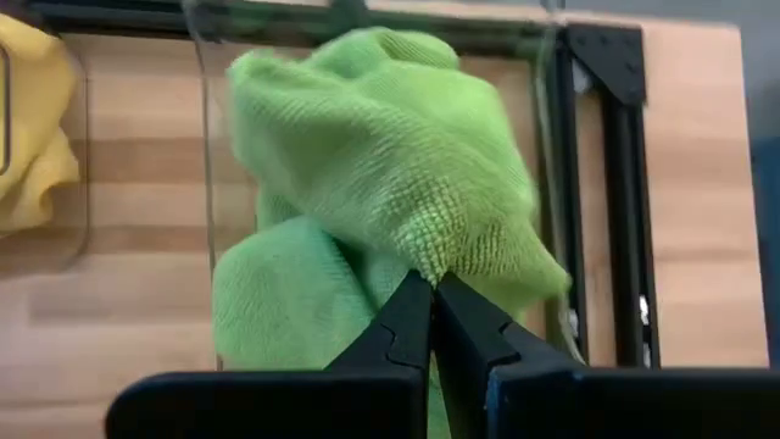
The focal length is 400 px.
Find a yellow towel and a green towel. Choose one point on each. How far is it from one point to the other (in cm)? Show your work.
Yellow towel: at (44, 165), depth ≈ 21.9 cm
Green towel: at (374, 146), depth ≈ 10.7 cm
Offset in the image plane ≈ 19.2 cm
Depth offset = 21.9 − 10.7 = 11.2 cm
Distance = √(offset in the image plane² + depth offset²) = √(19.2² + 11.2²) = 22.2 cm
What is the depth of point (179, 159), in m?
0.259
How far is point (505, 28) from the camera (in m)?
0.287
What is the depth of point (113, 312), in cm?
24.5
